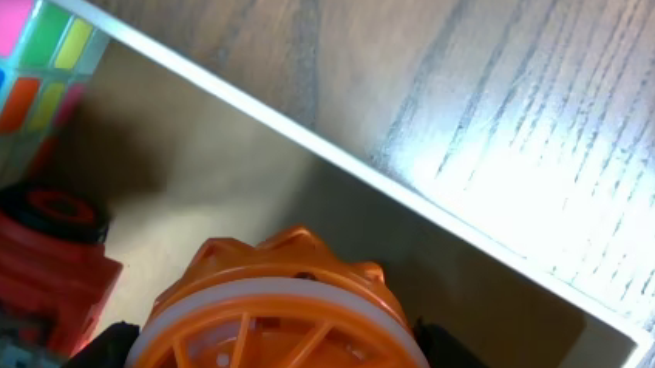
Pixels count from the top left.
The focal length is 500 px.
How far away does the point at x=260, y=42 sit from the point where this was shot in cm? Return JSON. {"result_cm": 17.0}
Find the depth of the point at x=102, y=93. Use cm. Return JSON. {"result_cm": 16.2}
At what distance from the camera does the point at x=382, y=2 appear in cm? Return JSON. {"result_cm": 17.5}
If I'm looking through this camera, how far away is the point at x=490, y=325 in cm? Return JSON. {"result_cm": 20.1}
